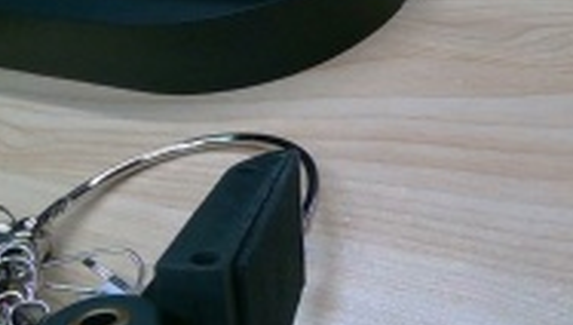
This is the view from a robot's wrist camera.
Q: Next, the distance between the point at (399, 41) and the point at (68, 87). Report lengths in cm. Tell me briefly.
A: The point at (68, 87) lies at a distance from the point at (399, 41) of about 12.7 centimetres.
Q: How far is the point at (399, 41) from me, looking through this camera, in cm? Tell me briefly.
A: The range from the camera to the point at (399, 41) is 24.5 centimetres.
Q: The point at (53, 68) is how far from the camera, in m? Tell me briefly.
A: In this image, the depth of the point at (53, 68) is roughly 0.277 metres.
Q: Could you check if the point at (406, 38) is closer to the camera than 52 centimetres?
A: yes
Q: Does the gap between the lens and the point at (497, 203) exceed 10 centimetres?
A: yes
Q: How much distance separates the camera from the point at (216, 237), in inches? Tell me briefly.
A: The point at (216, 237) lies at roughly 3.1 inches from the camera.
